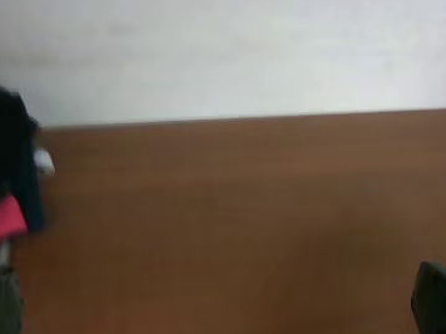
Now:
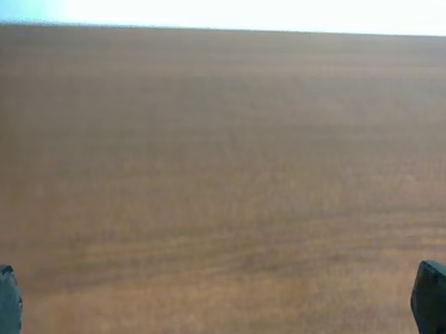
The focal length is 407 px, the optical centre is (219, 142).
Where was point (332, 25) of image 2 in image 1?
[327, 108]
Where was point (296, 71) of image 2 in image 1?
[298, 167]
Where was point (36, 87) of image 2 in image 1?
[92, 205]
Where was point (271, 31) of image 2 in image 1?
[275, 118]
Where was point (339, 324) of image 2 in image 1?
out of view
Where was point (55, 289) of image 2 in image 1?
out of view
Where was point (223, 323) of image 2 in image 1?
out of view
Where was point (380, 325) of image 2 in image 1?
out of view
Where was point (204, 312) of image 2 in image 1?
out of view
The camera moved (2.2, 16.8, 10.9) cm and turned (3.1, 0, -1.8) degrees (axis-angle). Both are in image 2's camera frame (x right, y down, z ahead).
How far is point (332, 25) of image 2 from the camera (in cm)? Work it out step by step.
Match in image 1: (327, 108)
Lens distortion: small
With the camera's turn undone = (327, 108) rotated by (-3.1, 0, 1.8) degrees = (327, 133)
Parallax in y = 133 - 25 = 108 px
Pixels from centre = 133 - 142 = -9 px
Depth = (focal length * move down - pixels from centre * move ahead) / parallax = (407 * 16.8 - (-9) * 10.9) / 108 = (6837.6 - (-98.1)) / 108 = 6935.7 / 108 = 64.2 cm
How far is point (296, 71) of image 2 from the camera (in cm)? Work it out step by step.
Match in image 1: (298, 167)
Lens distortion: small
With the camera's turn undone = (298, 167) rotated by (-3.1, 0, 1.8) degrees = (297, 192)
Parallax in y = 192 - 71 = 121 px
Pixels from centre = 192 - 142 = 50 px
Depth = (focal length * move down - pixels from centre * move ahead) / parallax = (407 * 16.8 - 50 * 10.9) / 121 = (6837.6 - 545) / 121 = 6292.6 / 121 = 52.0 cm
